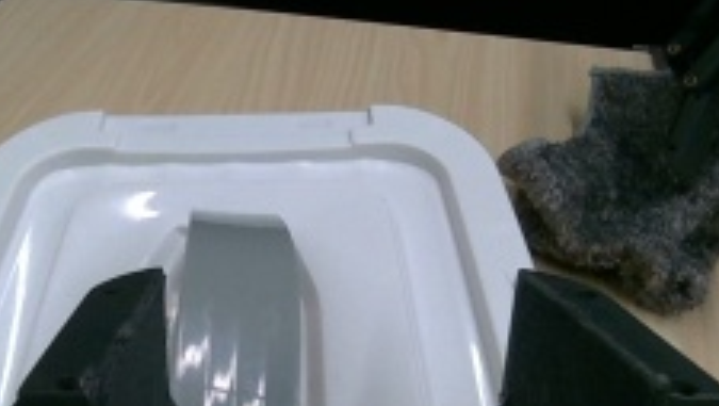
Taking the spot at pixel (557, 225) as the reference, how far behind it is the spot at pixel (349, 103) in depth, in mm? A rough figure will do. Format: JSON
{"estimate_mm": 123}
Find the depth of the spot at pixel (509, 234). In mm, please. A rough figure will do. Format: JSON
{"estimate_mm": 205}
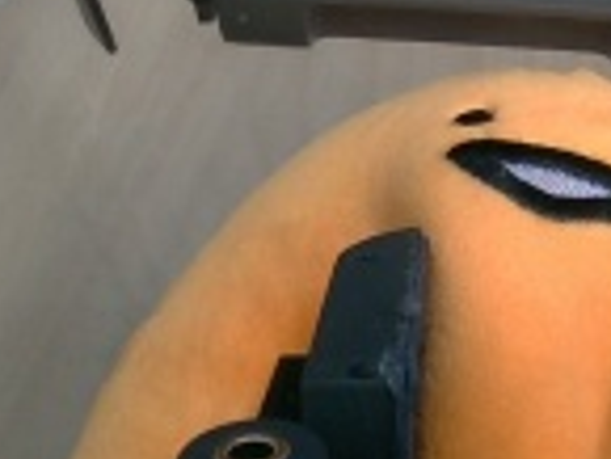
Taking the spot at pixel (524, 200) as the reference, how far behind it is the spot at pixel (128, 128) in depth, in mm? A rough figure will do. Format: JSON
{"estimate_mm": 75}
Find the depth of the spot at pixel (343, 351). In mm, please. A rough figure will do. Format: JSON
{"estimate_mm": 78}
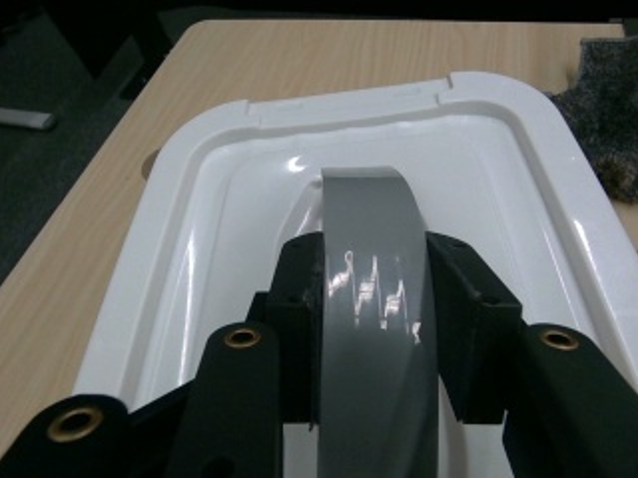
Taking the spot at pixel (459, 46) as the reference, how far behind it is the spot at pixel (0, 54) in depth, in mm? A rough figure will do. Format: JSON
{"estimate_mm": 1564}
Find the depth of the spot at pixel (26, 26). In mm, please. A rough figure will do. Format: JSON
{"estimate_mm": 2135}
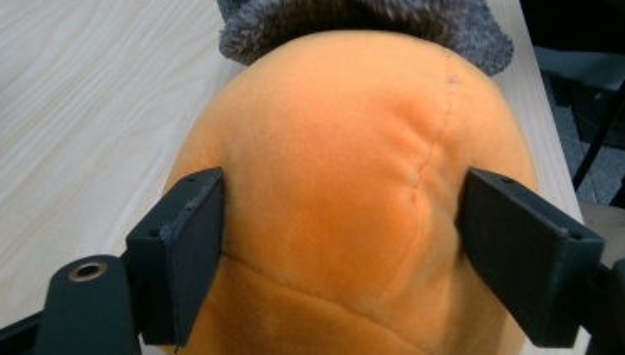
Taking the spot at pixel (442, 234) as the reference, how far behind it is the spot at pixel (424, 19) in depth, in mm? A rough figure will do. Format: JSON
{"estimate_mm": 36}
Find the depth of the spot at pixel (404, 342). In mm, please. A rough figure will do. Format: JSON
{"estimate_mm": 76}
